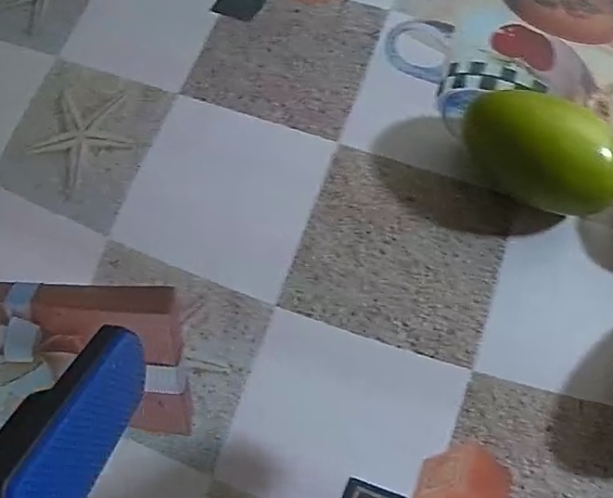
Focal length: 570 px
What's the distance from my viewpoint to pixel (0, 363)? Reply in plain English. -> The z-distance from the camera to pixel (0, 363) is 19.2 centimeters.
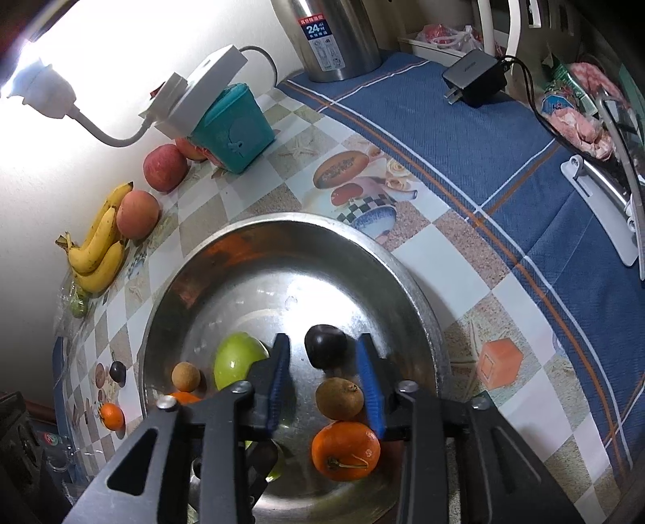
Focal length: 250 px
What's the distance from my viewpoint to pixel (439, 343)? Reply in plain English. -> The z-distance from the camera to pixel (439, 343) is 10.2 centimeters.
